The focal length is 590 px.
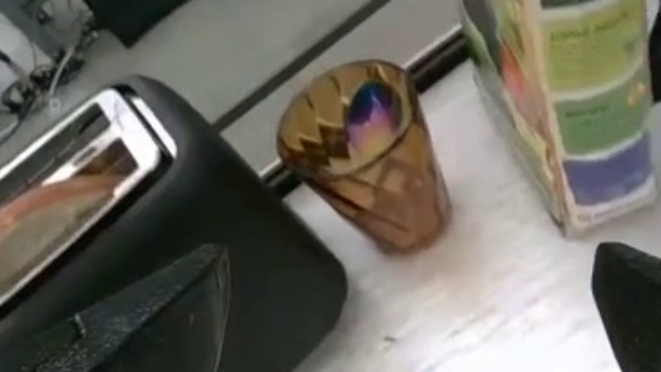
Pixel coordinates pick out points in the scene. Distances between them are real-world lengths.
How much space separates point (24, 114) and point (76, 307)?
109.38 inches

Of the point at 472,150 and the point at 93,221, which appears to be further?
the point at 472,150

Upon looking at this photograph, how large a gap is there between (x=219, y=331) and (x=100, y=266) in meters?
0.185

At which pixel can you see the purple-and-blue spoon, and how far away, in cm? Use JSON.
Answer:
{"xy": [371, 116], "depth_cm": 33.7}

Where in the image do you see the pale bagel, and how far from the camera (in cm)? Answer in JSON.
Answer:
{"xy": [31, 226], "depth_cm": 26.8}

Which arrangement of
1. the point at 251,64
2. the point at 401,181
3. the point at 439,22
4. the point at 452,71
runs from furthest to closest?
the point at 251,64
the point at 439,22
the point at 452,71
the point at 401,181

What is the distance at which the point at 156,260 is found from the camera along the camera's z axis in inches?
11.01

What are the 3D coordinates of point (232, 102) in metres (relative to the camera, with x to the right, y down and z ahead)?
(-0.338, -0.291, 2.036)

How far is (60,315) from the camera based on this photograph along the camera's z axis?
0.876ft

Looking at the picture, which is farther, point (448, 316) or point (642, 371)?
point (448, 316)

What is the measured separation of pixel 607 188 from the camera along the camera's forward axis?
311 mm

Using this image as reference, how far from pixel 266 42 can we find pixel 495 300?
1.918 m

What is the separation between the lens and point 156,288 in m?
0.086

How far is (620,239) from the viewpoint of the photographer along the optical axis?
34.7 cm

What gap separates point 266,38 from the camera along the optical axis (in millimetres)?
2166

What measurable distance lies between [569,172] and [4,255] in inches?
10.91

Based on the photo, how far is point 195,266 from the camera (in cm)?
9.6

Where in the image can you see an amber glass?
(363, 174)

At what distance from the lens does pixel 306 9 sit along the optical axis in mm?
2159

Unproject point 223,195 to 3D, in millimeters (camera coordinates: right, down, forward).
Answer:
(-52, 5, 288)

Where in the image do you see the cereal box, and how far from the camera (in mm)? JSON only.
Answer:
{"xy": [598, 147], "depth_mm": 284}
